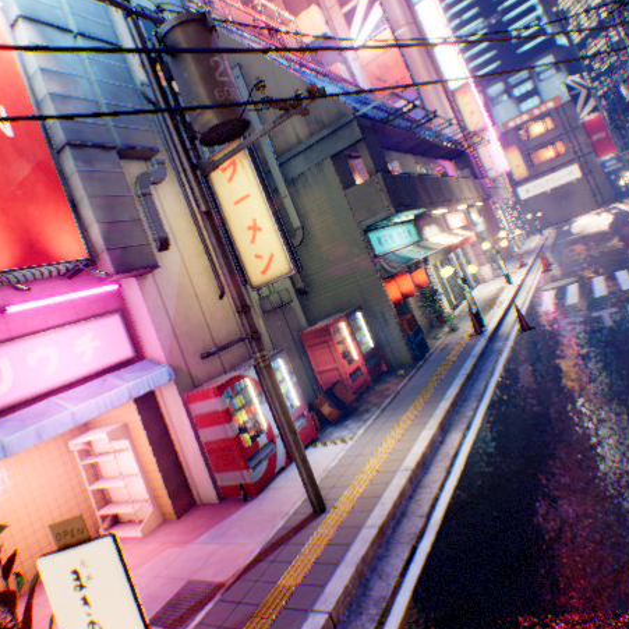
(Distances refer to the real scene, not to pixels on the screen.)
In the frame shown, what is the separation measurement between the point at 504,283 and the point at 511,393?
13764 mm

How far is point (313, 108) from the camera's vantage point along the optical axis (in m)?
12.8

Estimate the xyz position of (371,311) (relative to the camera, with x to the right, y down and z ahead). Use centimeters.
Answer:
(166, -15, 1360)

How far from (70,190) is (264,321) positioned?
5.37m

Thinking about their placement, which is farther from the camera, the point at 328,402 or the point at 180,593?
the point at 328,402

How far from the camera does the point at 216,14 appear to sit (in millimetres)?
19866

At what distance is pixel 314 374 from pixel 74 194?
7.40 metres

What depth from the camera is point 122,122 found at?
8.46 metres

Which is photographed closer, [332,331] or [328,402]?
[328,402]

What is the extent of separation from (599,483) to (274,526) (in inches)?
168

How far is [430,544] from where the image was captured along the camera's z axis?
5.62 meters

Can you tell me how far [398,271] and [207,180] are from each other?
591 cm

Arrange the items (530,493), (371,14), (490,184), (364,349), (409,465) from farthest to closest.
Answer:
(490,184)
(371,14)
(364,349)
(409,465)
(530,493)

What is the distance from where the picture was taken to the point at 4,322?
672cm

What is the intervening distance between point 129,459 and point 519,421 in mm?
7109

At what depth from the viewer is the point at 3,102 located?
6759mm

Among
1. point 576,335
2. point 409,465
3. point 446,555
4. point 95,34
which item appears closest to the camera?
point 446,555

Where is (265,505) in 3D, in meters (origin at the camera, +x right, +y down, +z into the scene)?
(-0.85, 3.14, 7.72)

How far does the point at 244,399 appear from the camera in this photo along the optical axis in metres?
8.82

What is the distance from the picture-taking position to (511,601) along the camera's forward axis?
445 centimetres

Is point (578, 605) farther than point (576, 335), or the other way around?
point (576, 335)

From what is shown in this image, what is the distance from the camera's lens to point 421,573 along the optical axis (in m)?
5.20

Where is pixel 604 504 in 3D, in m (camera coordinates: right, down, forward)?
(3.07, 1.99, 5.26)
